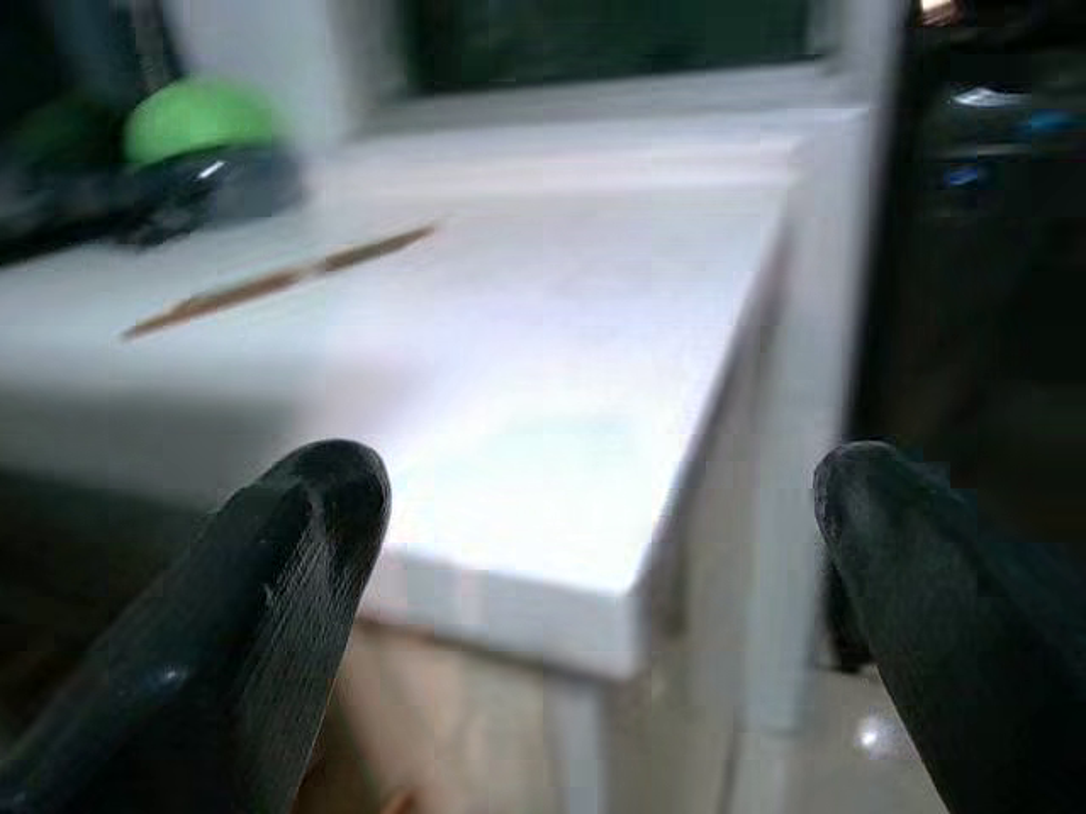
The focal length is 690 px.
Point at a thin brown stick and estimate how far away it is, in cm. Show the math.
Location: (280, 282)
Edge pixels: (129, 328), (435, 230)
Span in the image = sqrt((435 - 129)^2 + (328 - 230)^2) = 321 px
True span: about 23.9 cm
Depth = focal length * true span / span in the image = 690 * 23.9 / 321 = 51.4 cm
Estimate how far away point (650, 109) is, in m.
0.789
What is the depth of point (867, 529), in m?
0.089
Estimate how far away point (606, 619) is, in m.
0.209
